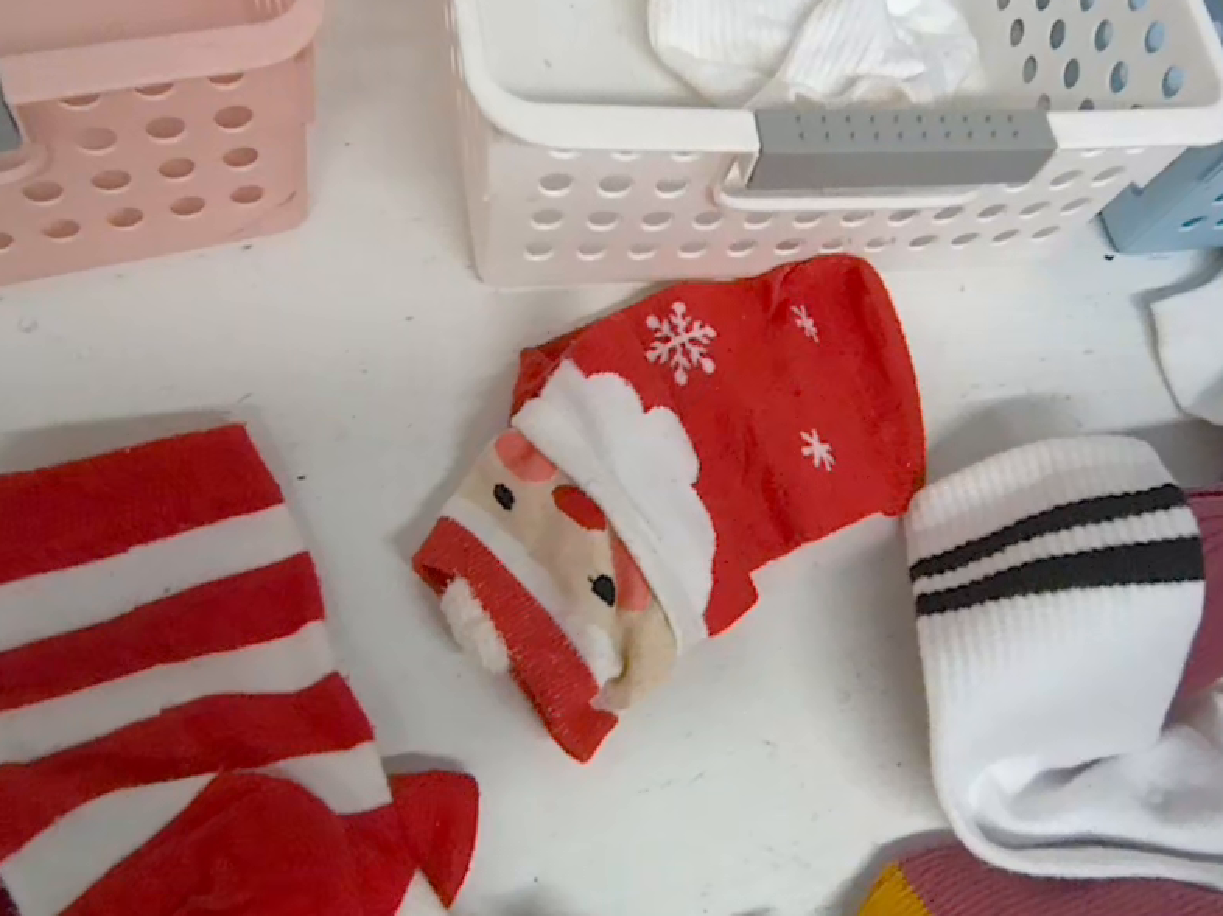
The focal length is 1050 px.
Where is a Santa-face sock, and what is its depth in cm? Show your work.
Position in the image: (714, 422)
Endpoints: (456, 636), (885, 293)
Size in pixels = sqrt((885 - 456)^2 + (636 - 293)^2) = 549 px
Real size ≈ 15.6 cm
Depth = focal length * real size / size in pixels = 1050 * 15.6 / 549 = 29.8 cm
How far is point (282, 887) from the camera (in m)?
0.21
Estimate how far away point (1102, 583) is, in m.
0.25
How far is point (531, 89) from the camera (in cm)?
32.8
